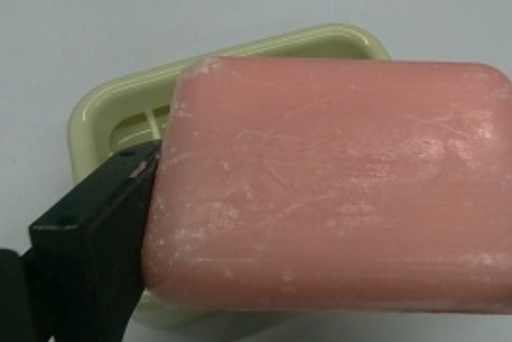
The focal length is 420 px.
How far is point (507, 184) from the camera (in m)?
0.077
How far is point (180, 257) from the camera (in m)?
0.069
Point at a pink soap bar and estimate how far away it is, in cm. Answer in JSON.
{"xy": [352, 198], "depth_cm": 7.4}
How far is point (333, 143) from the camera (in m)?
0.080
